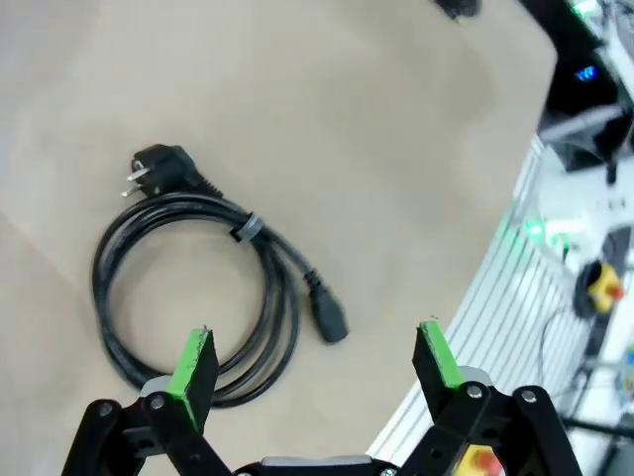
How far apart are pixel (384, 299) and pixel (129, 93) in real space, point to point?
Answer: 28.4 cm.
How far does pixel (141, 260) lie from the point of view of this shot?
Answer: 24.4 cm.
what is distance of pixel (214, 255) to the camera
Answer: 26.5 cm.
